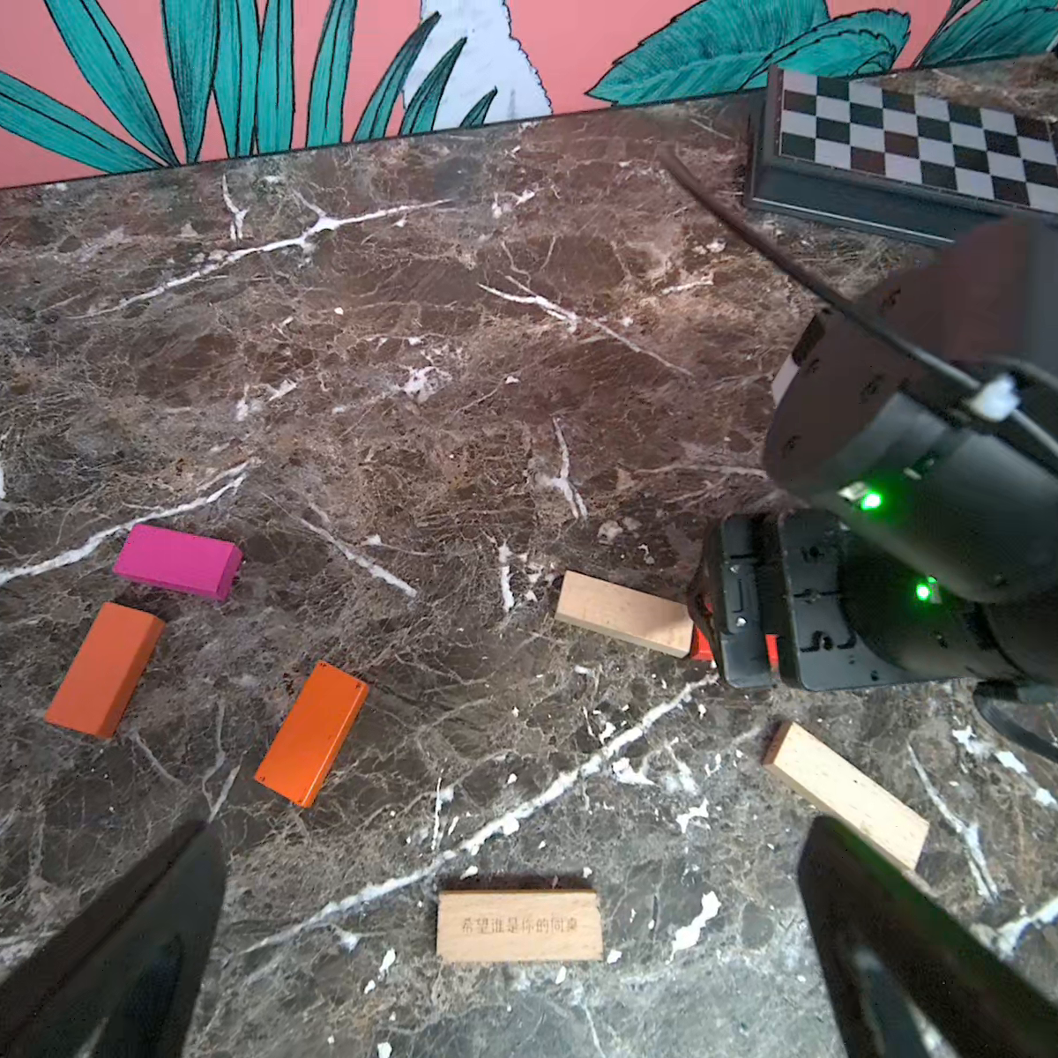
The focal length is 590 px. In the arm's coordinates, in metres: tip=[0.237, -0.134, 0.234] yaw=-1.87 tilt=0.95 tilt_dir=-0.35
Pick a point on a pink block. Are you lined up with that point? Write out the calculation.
Pink block: at (169, 560)
Where the gripper would land if lowered vertically: (477, 847)
Offset right in the image ~ -0.173 m
Offset up in the image ~ 0.135 m
Image right, in the arm's axes = (cos(yaw), sin(yaw)) = (cos(-1.87), sin(-1.87)) = (-0.295, -0.956)
Image up, in the arm's axes = (-sin(yaw), cos(yaw)) = (0.956, -0.295)
Move = offset right * image right + offset up * image up = -0.173 * (-0.295, -0.956) + 0.135 * (0.956, -0.295) = (0.180, 0.126) m
New position = tip + move = (0.237, -0.134) + (0.180, 0.126) = (0.417, -0.008) m
Length of the move = sqrt(0.180**2 + 0.126**2) = 0.220 m
Lined up (within 0.02 m)? 0.220 >= 0.02, so no
